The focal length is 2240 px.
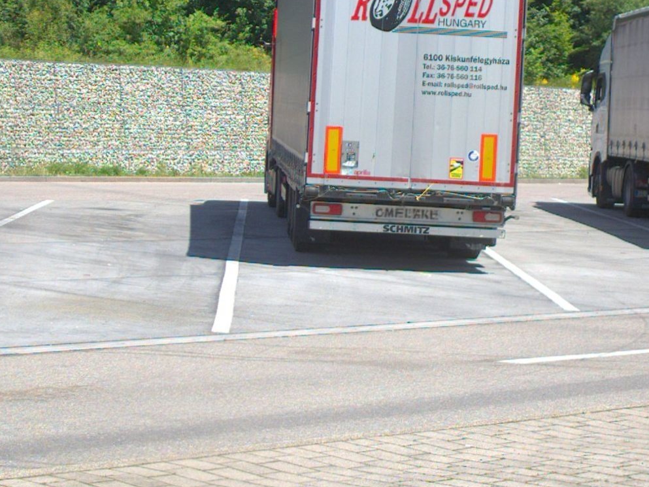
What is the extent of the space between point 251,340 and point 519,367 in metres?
3.15

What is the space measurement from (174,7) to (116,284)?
34.8m

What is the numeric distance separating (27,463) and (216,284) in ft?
42.3

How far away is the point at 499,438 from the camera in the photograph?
35.7 ft

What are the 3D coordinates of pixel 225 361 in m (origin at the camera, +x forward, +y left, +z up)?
(16.39, 0.73, -0.85)

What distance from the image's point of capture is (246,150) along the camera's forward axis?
5521 cm

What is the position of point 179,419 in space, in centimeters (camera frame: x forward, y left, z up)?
(1263, 82, -99)

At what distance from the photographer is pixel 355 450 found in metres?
10.3

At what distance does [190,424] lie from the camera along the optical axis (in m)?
12.3

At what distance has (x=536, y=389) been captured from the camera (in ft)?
47.5

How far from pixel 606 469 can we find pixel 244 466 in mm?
1675

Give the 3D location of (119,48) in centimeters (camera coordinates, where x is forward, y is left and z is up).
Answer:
(5572, 512, 484)

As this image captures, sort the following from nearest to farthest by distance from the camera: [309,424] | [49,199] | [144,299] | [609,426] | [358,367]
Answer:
[609,426] < [309,424] < [358,367] < [144,299] < [49,199]

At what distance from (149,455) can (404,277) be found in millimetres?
15208

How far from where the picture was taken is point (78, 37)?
53.7 m

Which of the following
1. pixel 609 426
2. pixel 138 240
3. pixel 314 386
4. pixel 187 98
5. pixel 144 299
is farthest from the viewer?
pixel 187 98

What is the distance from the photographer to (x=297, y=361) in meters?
16.5

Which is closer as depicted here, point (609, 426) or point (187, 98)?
point (609, 426)

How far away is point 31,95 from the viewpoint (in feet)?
166

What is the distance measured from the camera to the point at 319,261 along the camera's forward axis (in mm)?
27437

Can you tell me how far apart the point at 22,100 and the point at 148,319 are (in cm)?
3126

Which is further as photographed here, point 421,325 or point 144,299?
point 144,299

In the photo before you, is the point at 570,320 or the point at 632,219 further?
the point at 632,219
